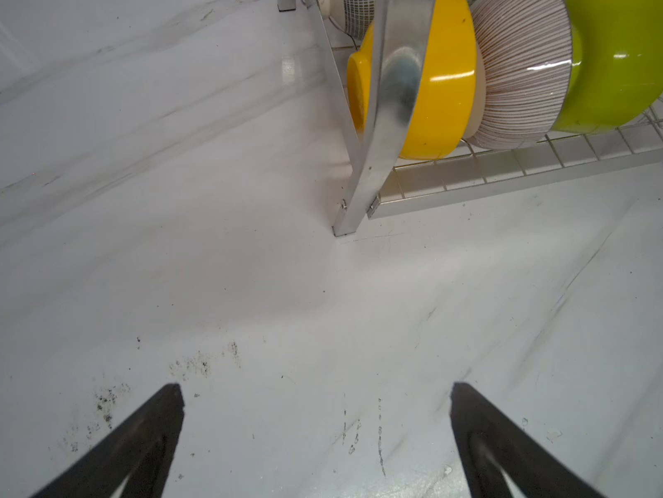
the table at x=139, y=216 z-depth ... 0.240 meters.
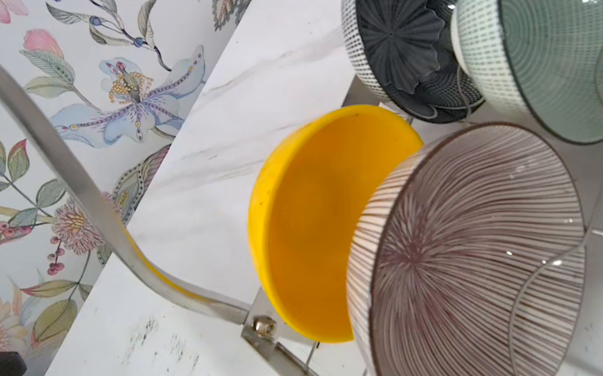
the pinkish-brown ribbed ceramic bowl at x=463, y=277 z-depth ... 0.193 meters.
